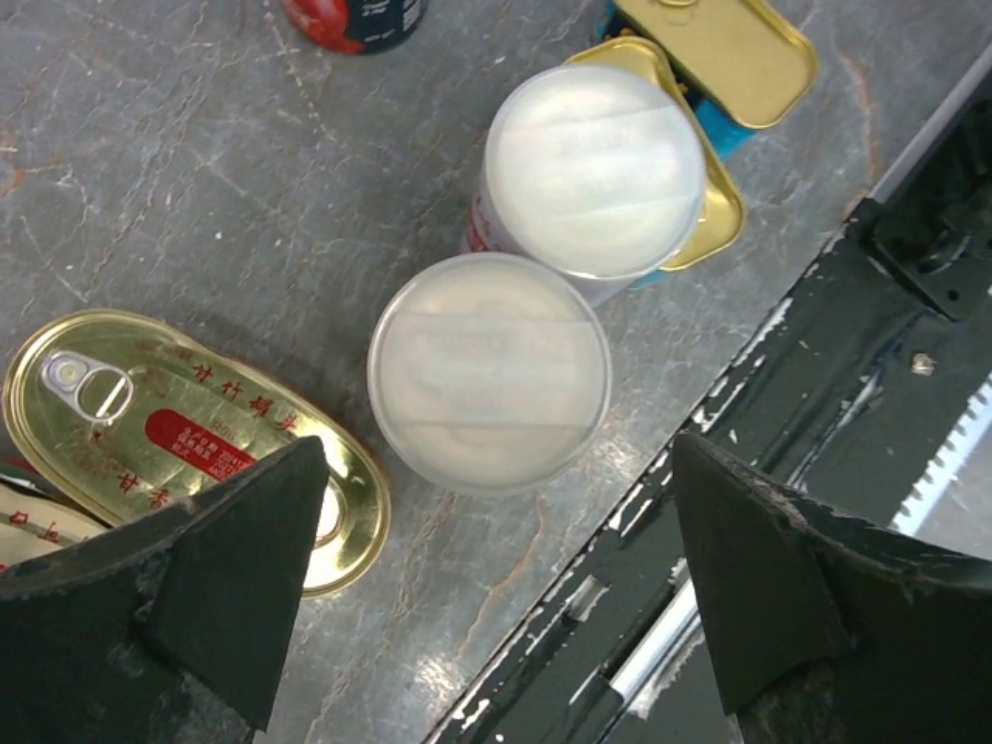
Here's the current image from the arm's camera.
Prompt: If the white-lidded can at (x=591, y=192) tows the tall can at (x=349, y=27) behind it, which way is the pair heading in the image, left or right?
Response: right

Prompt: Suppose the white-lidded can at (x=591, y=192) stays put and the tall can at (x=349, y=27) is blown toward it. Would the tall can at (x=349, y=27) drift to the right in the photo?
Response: yes

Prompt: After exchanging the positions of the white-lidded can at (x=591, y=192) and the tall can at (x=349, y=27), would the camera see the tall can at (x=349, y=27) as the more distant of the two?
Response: no

